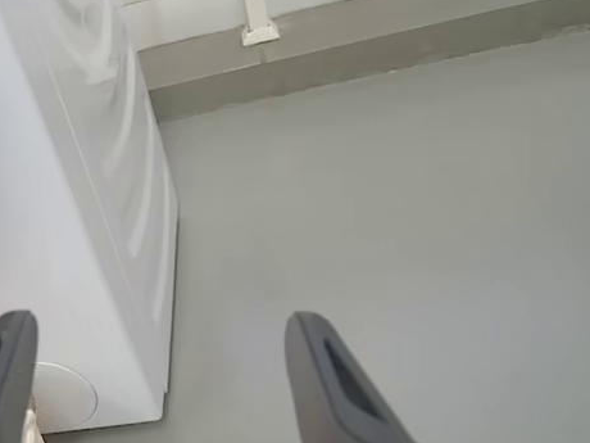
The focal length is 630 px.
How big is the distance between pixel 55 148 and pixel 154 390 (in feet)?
0.96

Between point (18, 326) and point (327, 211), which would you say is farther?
point (327, 211)

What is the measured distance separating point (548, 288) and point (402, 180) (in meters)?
0.29

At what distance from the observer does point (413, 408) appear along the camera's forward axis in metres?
0.66

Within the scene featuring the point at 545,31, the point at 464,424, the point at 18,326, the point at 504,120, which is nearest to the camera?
the point at 18,326

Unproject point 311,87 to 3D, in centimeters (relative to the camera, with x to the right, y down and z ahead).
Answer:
(2.4, -26.7, 134.7)

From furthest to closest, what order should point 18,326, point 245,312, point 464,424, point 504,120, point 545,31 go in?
1. point 545,31
2. point 504,120
3. point 245,312
4. point 464,424
5. point 18,326

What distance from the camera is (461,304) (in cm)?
78.0

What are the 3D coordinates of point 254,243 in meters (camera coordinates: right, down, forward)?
(-0.061, 0.033, 0.932)

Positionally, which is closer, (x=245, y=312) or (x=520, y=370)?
(x=520, y=370)

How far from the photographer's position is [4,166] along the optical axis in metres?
0.45

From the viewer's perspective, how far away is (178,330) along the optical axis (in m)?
0.79

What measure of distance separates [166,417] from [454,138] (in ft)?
2.19

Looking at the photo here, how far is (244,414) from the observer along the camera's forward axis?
26.51 inches

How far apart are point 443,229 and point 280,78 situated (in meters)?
0.56

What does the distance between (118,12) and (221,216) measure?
1.130ft

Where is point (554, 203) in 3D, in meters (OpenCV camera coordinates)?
(0.325, -0.019, 0.915)

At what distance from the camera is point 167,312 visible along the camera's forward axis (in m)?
0.77

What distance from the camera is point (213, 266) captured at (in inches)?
35.22

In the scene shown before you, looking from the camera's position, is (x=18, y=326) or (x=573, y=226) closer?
(x=18, y=326)

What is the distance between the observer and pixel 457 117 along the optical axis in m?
1.15

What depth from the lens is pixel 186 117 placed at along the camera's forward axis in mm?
1336

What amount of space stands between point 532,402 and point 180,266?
18.64 inches
